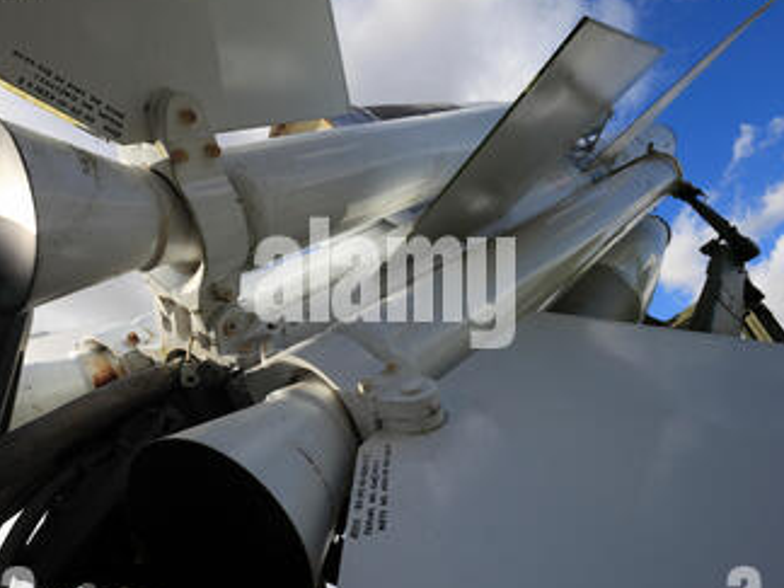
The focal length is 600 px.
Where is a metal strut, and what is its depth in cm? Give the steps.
Position in the image: (729, 279)
Opposite edges: (686, 182), (753, 337)
Span in pixels = √((753 − 686)² + (337 − 182)²) = 169 px
Physical span ≈ 90.6 cm
Distance = focal length × physical span ÷ span in pixels = 600 × 90.6 ÷ 169 = 321.7 cm
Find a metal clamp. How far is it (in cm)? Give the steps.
Position in the image: (218, 240)
Opposite edges: (182, 95), (221, 359)
Span in pixels = √((221 − 182)² + (359 − 95)²) = 267 px
Physical span ≈ 51.4 cm
Distance = focal length × physical span ÷ span in pixels = 600 × 51.4 ÷ 267 = 115.5 cm
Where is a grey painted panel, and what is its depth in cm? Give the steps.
Position in the image: (540, 127)
Opposite edges: (431, 238), (630, 37)
Span in pixels = √((630 − 431)² + (238 − 37)²) = 283 px
Physical span ≈ 73.9 cm
Distance = focal length × physical span ÷ span in pixels = 600 × 73.9 ÷ 283 = 156.7 cm
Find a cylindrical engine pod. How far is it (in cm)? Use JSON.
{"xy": [245, 506], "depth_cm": 89.6}
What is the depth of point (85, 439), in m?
1.167
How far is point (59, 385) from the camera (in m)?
1.761
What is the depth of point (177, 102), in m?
1.108
